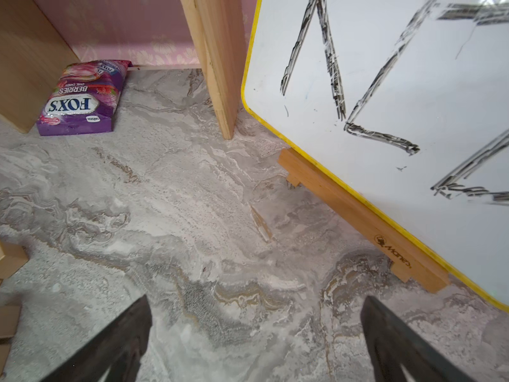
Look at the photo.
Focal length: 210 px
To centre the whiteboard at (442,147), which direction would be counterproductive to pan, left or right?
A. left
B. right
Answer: A
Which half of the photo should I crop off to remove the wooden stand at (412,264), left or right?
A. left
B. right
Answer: B
